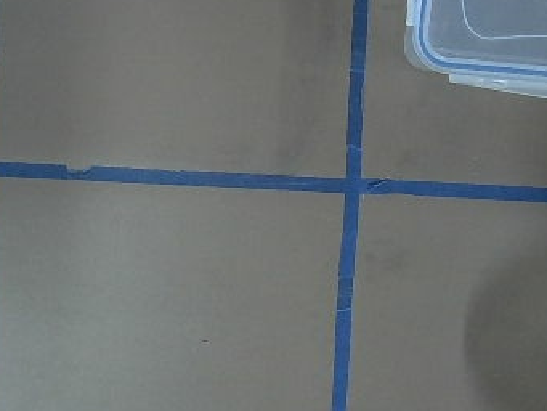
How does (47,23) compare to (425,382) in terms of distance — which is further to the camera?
(425,382)

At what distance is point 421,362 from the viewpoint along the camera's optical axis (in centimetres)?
51.1

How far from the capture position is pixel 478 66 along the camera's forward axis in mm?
416

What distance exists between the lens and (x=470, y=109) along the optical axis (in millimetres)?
495

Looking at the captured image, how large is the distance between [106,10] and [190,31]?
5.6 cm

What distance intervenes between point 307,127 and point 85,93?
0.485 ft

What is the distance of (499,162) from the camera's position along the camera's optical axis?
49.9cm

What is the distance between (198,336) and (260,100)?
164 millimetres

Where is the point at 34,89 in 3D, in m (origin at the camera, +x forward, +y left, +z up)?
(0.484, 0.157, 0.077)

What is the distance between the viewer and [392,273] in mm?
504

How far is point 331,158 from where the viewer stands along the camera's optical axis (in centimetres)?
49.5

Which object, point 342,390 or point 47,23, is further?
point 342,390

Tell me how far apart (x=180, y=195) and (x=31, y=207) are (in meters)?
0.099

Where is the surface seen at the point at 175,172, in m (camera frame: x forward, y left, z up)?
(0.493, 0.065, 0.022)

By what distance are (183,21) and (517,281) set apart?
0.934 ft

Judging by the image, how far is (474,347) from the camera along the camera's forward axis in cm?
51.2

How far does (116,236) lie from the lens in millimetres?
496

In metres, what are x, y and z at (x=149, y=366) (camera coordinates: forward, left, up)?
(0.506, 0.083, -0.108)

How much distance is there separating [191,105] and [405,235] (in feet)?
0.550

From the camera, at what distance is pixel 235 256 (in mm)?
500
